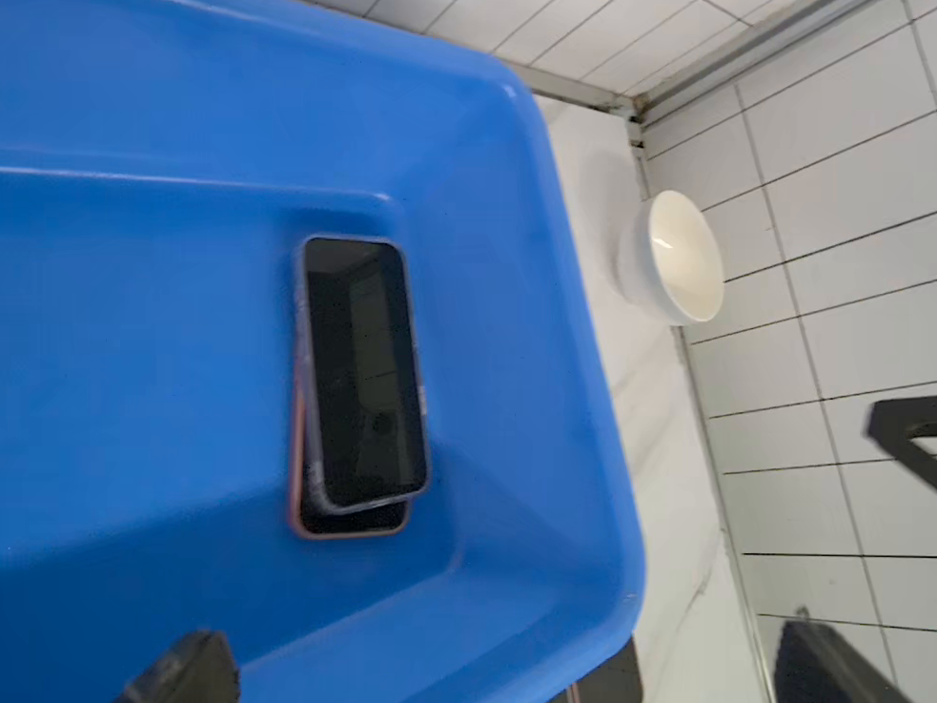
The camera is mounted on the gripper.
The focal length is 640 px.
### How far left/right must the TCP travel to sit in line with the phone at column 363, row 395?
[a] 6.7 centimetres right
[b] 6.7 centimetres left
b

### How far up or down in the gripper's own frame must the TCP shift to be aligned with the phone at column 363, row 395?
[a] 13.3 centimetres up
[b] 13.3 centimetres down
b

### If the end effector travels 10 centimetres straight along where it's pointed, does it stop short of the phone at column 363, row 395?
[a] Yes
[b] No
a

